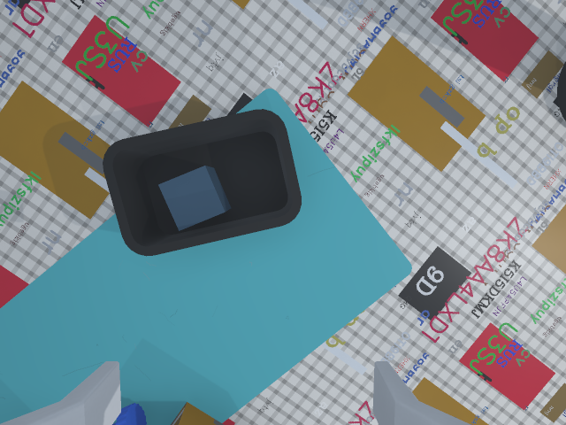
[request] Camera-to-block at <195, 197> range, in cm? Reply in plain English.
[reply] The camera sees the block at <195, 197> at a depth of 22.6 centimetres.
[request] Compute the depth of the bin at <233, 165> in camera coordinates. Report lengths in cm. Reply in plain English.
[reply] The bin at <233, 165> sits 26.1 centimetres from the camera.
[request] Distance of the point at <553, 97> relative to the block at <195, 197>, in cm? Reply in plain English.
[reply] The vector from the block at <195, 197> to the point at <553, 97> has a length of 31.2 centimetres.
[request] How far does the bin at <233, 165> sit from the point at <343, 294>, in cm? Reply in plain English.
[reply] The distance from the point at <343, 294> to the bin at <233, 165> is 14.8 centimetres.
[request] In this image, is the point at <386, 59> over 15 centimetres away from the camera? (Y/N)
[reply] Y.
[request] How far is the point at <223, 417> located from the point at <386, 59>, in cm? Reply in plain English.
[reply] Taking depth into account, the point at <223, 417> and the point at <386, 59> are 34.4 centimetres apart.
